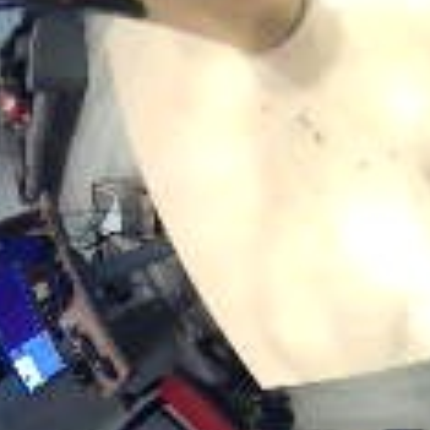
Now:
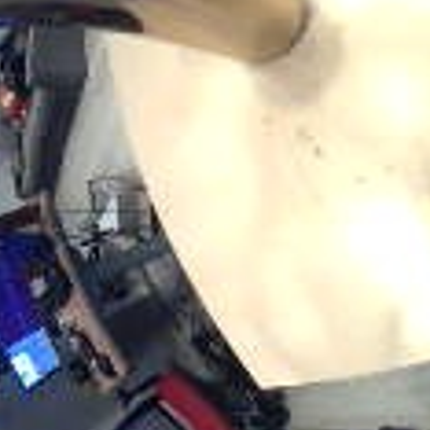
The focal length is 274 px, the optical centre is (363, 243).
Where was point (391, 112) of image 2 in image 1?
[393, 98]
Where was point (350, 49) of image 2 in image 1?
[351, 37]
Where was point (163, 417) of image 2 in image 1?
[167, 419]
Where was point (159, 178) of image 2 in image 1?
[160, 177]
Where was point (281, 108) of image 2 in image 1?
[281, 96]
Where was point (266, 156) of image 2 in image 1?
[266, 147]
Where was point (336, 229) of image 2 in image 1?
[338, 221]
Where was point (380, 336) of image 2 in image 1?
[383, 334]
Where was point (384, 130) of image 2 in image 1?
[386, 117]
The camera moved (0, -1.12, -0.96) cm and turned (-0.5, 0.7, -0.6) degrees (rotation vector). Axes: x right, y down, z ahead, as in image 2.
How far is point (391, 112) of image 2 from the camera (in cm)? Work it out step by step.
Same point in image 1: (393, 98)
Lens distortion: too large to triangulate
Estimated depth ≈ 24.0 cm
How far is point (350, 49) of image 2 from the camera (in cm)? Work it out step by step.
Same point in image 1: (351, 37)
Lens distortion: too large to triangulate
Estimated depth ≈ 23.1 cm
